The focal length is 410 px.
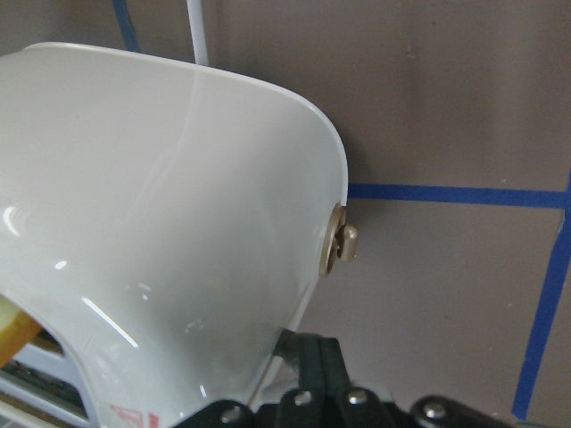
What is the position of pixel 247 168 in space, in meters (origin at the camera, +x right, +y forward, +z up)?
(-0.015, 0.154, 0.017)

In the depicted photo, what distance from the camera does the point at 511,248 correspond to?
238mm

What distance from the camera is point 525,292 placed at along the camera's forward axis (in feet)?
0.820

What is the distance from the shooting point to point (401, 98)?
21.4cm

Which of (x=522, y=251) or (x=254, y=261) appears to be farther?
(x=522, y=251)

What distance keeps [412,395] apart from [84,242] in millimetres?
303

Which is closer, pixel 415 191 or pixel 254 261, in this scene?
pixel 254 261

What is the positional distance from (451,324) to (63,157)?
253 millimetres

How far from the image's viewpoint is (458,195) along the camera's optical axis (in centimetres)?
23.2

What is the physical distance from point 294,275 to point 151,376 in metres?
0.068

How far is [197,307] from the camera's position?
123 mm

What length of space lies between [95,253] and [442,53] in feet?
0.571

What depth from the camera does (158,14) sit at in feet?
0.769

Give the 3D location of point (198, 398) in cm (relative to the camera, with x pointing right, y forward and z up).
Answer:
(-2.7, 12.4, -5.5)

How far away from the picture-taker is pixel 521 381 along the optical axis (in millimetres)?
288

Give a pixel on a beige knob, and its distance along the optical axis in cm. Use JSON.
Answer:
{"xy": [347, 247], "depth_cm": 19.2}

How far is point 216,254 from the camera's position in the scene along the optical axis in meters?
0.131

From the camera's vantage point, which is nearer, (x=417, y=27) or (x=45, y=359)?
(x=45, y=359)
